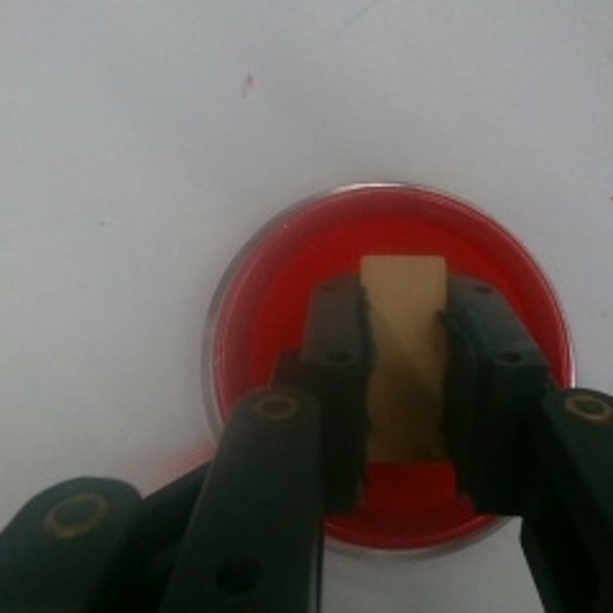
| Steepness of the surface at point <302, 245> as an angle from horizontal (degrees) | 24° |
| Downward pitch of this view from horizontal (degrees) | 78° |
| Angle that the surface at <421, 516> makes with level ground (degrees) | 13° |
